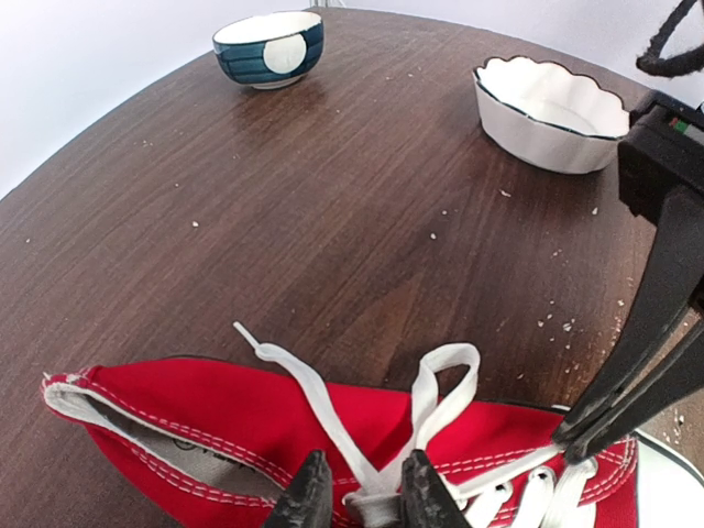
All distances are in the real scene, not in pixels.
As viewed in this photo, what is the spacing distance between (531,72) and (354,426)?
32.9 centimetres

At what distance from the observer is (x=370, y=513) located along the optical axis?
83 millimetres

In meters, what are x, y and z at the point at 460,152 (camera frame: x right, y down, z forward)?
(0.074, -0.092, 0.260)

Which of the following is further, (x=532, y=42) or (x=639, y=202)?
(x=532, y=42)

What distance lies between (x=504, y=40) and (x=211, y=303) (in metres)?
0.522

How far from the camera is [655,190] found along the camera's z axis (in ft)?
0.275

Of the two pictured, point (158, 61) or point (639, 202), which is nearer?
point (639, 202)

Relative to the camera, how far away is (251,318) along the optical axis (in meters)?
0.183

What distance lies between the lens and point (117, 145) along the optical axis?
0.993ft

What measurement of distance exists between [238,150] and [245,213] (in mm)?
79

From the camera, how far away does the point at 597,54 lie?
40.0 centimetres

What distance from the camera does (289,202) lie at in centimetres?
23.2

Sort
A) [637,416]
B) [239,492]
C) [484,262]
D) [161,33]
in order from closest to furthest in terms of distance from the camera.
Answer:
[637,416] < [239,492] < [484,262] < [161,33]

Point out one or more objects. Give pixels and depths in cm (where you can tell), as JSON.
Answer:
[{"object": "red canvas", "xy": [220, 424], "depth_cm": 11.2}, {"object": "white laces", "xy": [424, 385]}, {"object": "white scalloped bowl", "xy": [546, 99], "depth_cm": 28.8}, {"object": "dark blue bowl", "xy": [271, 46], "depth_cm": 27.8}]

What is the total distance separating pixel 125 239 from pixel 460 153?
0.250 meters

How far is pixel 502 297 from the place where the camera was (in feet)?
0.607

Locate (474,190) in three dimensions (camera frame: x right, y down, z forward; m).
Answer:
(0.075, -0.056, 0.234)

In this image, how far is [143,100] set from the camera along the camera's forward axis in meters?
0.363
